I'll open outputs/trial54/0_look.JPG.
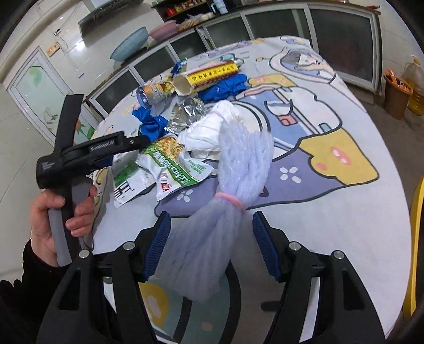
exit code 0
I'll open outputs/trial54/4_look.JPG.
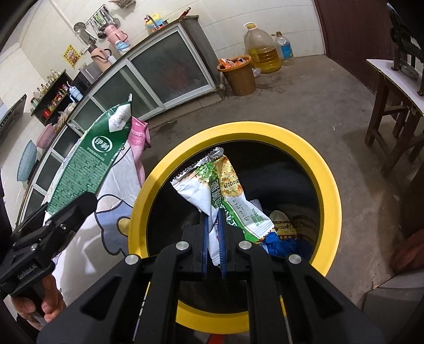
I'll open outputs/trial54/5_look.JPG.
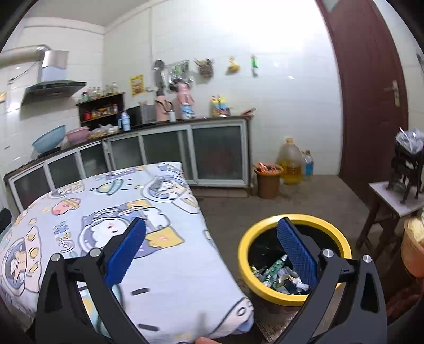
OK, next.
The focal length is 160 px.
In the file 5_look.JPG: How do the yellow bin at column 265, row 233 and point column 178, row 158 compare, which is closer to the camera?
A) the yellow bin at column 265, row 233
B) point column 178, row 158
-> A)
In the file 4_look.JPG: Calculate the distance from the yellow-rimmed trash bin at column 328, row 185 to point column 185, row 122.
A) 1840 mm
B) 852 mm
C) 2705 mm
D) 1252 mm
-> D)
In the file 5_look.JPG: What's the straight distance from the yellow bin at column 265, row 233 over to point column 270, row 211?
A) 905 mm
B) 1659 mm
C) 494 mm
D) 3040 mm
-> A)
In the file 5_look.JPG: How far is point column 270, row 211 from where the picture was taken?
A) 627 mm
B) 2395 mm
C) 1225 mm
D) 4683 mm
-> C)
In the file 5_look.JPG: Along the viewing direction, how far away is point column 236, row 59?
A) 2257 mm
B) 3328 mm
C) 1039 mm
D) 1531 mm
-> D)
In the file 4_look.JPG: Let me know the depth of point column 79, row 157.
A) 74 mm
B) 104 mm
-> B)
